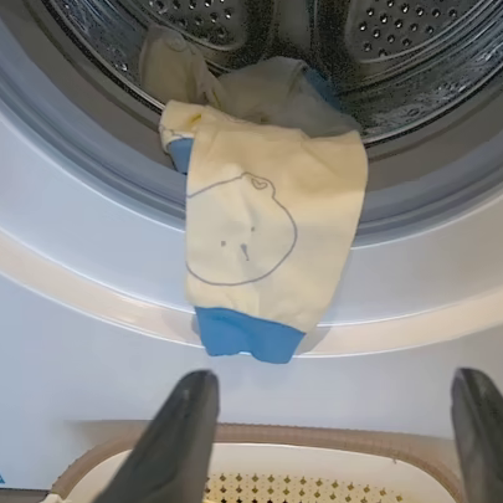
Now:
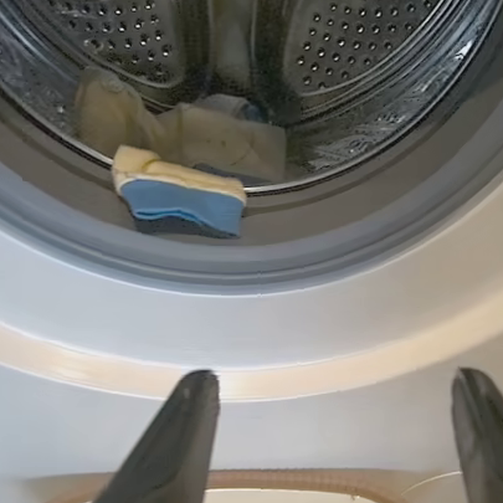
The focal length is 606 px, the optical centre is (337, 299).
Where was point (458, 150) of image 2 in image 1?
out of view
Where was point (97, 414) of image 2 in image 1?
[152, 361]
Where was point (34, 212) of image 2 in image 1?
[102, 157]
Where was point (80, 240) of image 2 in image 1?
[144, 187]
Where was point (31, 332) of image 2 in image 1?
[93, 276]
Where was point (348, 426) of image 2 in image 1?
[394, 389]
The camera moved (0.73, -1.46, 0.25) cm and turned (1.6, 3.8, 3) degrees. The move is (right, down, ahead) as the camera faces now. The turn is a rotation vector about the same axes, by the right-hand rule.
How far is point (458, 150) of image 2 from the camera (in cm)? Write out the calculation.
Match in image 1: out of view, so can't triangulate
Depth by eye ≈ 30.2 cm
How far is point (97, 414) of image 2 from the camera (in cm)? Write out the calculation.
Match in image 1: (152, 361)
Lens distortion: small
Corrected for the turn = (152, 361) rotated by (-1.6, -3.8, -3) degrees = (110, 391)
Parallax in y = 391 - 414 = -23 px
Pixels from centre = 391 - 299 = 92 px
Depth = (focal length · move down - pixels from centre · move ahead) / parallax = (606 · (-1.46) - 92 · 0.25) / (-23) = (-884.76 - 23) / (-23) = -907.76 / (-23) = 39.5 cm
